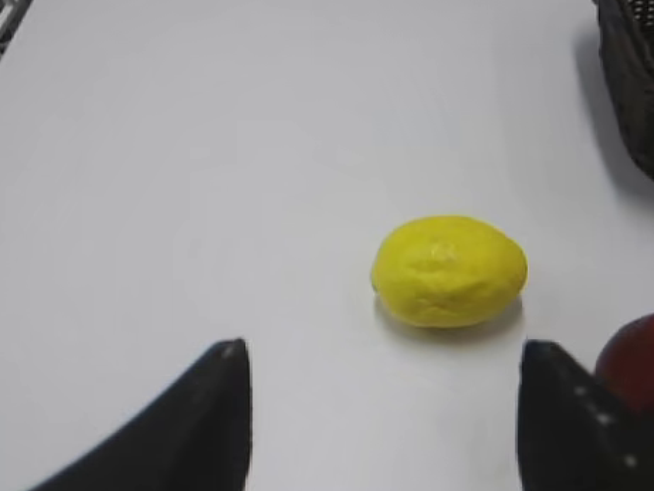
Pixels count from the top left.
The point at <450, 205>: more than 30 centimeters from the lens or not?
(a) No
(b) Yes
b
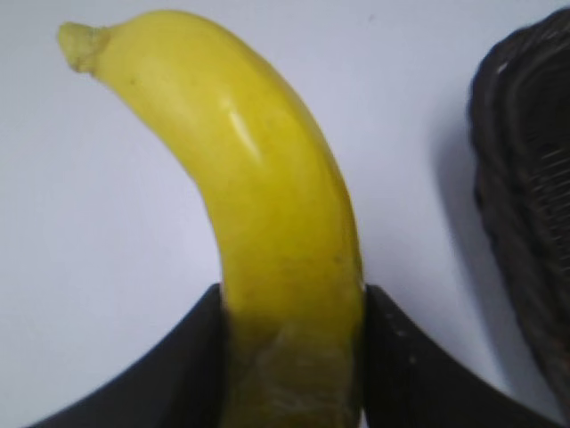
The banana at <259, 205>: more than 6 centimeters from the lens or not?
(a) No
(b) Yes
b
